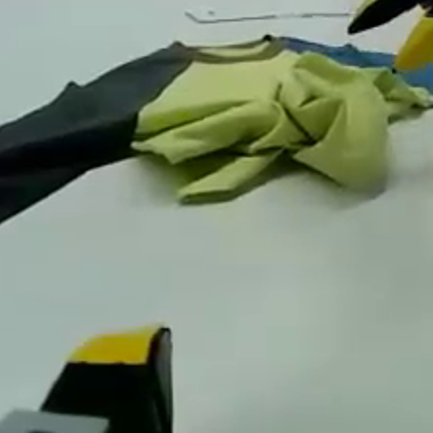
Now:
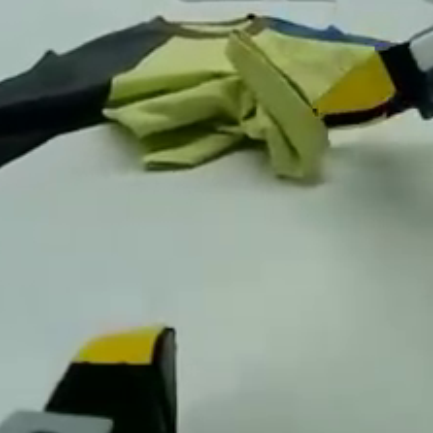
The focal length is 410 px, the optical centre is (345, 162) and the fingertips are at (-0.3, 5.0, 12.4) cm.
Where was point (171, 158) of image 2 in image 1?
[208, 187]
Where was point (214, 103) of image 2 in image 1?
[243, 126]
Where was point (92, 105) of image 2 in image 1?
[120, 139]
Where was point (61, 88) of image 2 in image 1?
[87, 121]
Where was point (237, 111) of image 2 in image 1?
[267, 132]
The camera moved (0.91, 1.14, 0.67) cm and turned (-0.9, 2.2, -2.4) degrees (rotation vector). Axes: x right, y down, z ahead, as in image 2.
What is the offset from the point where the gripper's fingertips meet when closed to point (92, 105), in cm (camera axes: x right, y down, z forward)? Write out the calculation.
Match in image 1: (120, 139)
Lens distortion: too large to triangulate
Depth by eye ≈ 23.9 cm
Right of the camera ≈ -17.3 cm
Down from the camera ≈ -3.8 cm
Offset = (right, down, depth) − fingertips = (-17.3, -3.8, 23.9) − (-0.3, 5.0, 12.4) = (-17.0, -8.8, 11.5) cm
Between the fingers? no
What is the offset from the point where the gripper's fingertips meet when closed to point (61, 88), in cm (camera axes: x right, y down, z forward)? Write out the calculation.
Match in image 1: (87, 121)
Lens distortion: too large to triangulate
Depth by eye ≈ 24.5 cm
Right of the camera ≈ -21.0 cm
Down from the camera ≈ -5.4 cm
Offset = (right, down, depth) − fingertips = (-21.0, -5.4, 24.5) − (-0.3, 5.0, 12.4) = (-20.7, -10.4, 12.1) cm
Between the fingers? no
